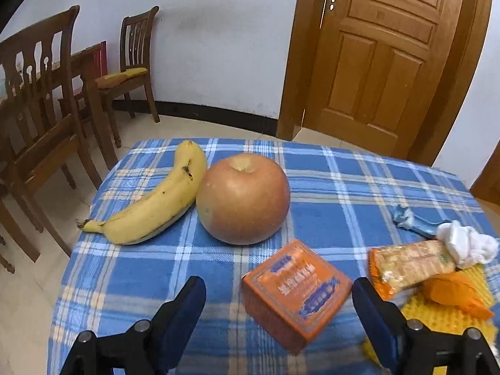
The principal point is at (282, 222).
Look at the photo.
<question>Tell me the coordinates of the apple in the camera's frame of reference, where the axes are x right, y down, z forward, in mm.</question>
<answer>(-23, -13, 139)</answer>
<question>In the camera's frame, with x right, y down, z forward, what is the (x, y, z) position of the banana in mm?</question>
<answer>(-96, -14, 154)</answer>
